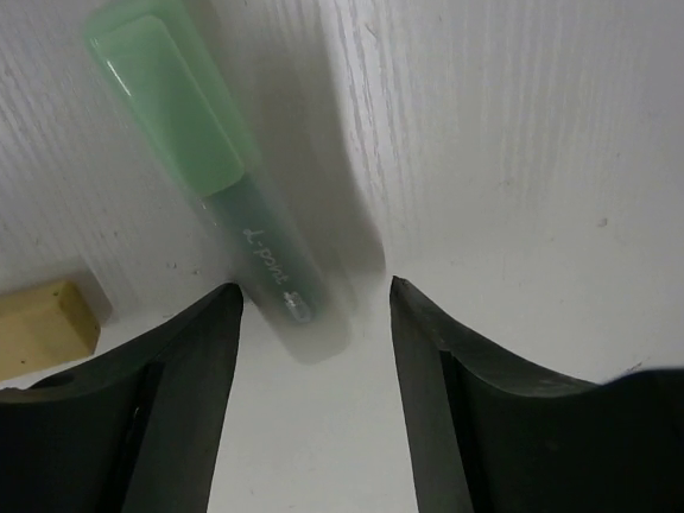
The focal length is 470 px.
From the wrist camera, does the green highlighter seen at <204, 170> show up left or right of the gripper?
Left.
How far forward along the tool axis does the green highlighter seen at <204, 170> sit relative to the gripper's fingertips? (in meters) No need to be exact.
0.01 meters.
